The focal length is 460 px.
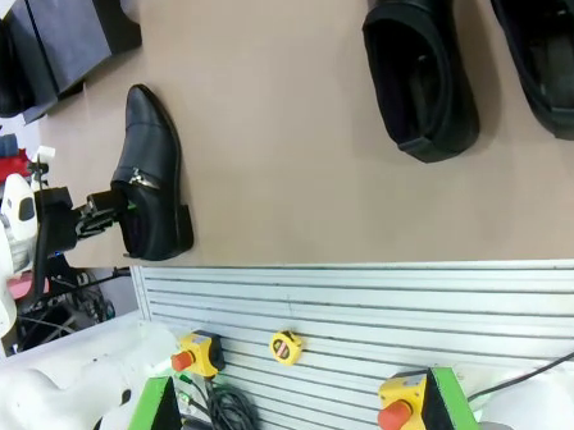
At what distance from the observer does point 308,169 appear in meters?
0.54

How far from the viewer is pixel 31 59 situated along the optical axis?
0.81 metres

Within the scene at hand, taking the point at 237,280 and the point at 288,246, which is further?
the point at 237,280

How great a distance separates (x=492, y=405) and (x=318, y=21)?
0.52 meters

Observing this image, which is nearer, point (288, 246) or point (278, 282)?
point (288, 246)

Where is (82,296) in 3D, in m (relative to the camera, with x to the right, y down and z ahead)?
(-1.601, 0.617, 3.361)

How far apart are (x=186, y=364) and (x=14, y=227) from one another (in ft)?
1.61

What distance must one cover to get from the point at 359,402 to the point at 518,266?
367 mm

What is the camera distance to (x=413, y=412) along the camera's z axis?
1.936 feet

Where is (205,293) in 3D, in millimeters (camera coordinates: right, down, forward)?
(-169, 162, 943)

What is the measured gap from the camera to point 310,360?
78.6cm

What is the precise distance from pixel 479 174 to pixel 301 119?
215 mm

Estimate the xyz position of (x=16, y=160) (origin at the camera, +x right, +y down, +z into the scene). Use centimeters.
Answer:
(-112.6, -24.3, 170.6)

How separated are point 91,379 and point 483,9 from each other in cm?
93.8

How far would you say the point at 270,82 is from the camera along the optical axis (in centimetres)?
54.9

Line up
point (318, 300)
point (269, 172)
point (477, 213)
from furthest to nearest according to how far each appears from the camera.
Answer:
point (318, 300), point (269, 172), point (477, 213)

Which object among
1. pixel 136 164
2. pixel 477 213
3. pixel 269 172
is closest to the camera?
pixel 477 213

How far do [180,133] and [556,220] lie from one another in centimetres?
52.2

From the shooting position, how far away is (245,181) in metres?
0.61

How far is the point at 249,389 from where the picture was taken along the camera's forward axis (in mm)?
913

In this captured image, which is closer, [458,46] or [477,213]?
[458,46]

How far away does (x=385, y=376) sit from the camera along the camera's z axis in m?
0.69

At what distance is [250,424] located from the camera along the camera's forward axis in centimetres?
90.6
